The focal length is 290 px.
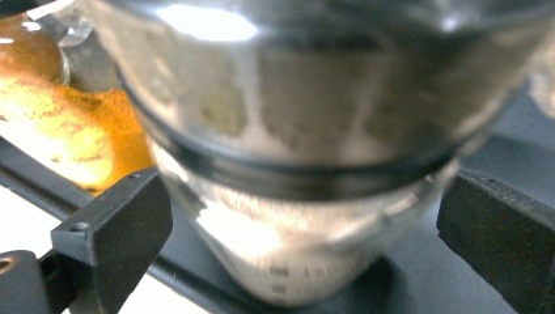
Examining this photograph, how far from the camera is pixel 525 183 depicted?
0.132 m

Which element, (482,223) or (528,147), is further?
(528,147)

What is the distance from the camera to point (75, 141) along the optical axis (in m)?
0.089

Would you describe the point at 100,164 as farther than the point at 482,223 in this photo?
Yes

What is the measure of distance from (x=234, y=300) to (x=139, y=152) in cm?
5.9

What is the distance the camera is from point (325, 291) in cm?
9.7

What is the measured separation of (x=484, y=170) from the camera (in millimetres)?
130

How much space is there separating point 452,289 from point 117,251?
112 mm

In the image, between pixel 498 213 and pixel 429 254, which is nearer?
pixel 498 213

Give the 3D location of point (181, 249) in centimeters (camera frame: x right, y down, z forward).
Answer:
(-3.4, 3.3, 10.2)

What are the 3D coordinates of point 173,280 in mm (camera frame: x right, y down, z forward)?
(-42, 50, 114)

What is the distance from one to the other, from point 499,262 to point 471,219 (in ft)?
0.039

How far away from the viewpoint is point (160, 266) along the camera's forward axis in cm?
11.4

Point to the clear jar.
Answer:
[308, 162]

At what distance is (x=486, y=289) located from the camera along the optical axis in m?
0.091

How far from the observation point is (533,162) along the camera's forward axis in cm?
13.7

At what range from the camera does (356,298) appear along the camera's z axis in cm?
10.8

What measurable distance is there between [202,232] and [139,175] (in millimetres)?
36
